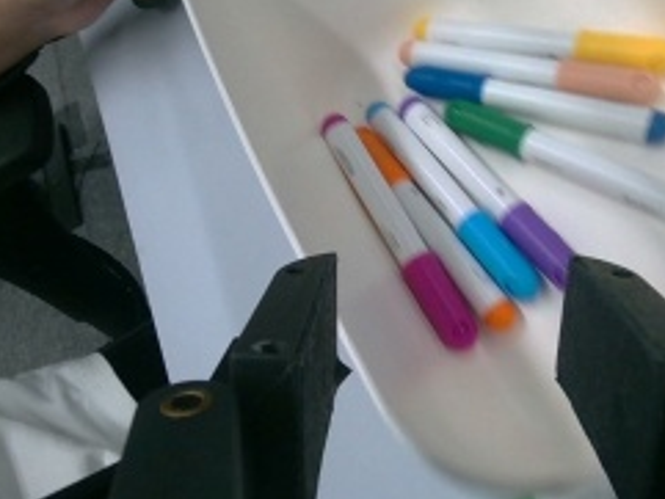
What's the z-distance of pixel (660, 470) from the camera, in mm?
70 mm.
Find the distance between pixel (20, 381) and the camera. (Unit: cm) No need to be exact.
Around 47 cm.
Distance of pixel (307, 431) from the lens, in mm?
About 78 mm.
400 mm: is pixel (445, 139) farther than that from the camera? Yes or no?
no
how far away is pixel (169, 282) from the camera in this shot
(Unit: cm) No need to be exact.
That's 35 cm.
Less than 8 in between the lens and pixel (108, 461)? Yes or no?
no
